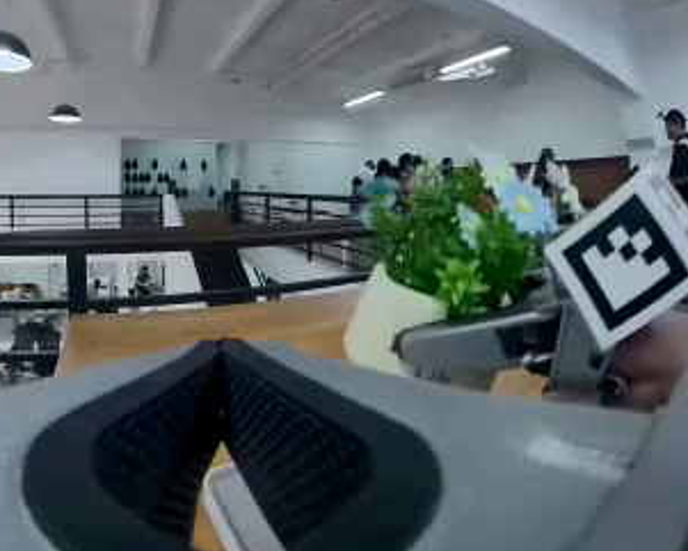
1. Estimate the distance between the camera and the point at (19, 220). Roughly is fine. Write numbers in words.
fifteen feet
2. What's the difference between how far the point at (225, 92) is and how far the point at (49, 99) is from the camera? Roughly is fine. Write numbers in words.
seven feet
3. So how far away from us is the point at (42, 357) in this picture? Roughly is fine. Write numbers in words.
three feet
